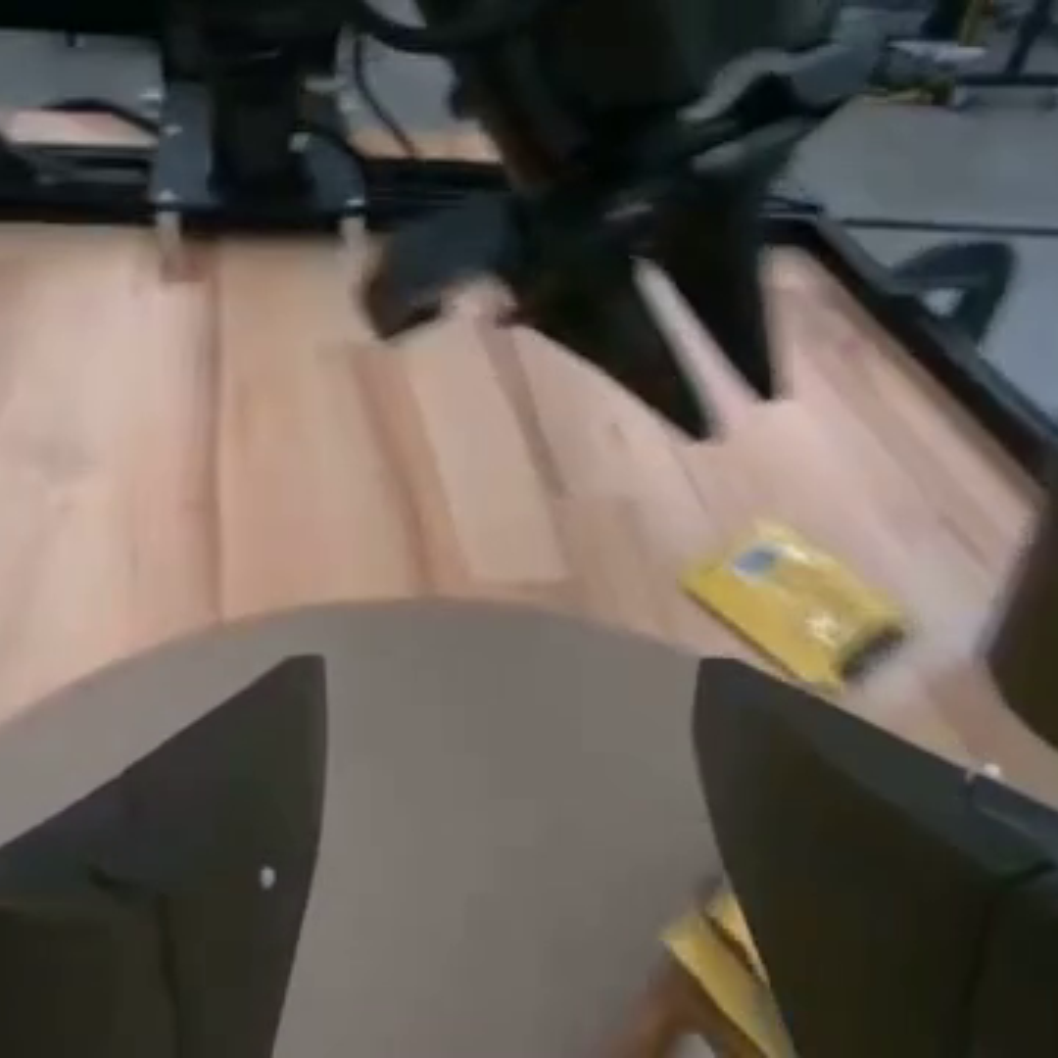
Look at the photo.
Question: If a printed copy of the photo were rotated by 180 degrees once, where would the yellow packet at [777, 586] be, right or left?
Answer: left

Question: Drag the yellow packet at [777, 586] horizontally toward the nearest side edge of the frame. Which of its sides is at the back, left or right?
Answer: left

